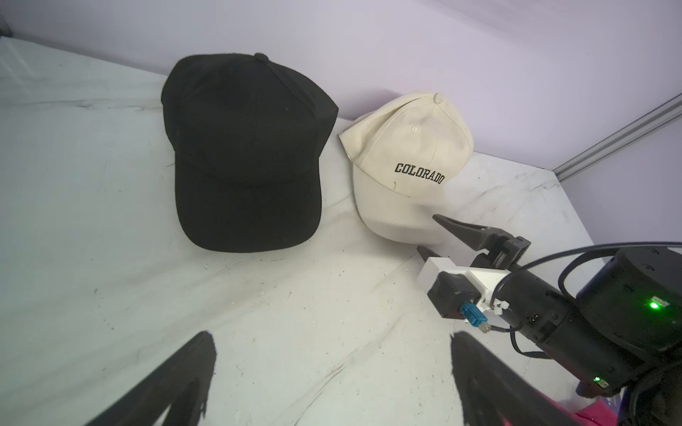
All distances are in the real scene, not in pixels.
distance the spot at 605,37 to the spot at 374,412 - 638mm
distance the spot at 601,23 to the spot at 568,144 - 321mm
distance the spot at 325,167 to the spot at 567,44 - 450mm
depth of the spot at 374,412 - 264mm
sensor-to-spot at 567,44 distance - 400mm
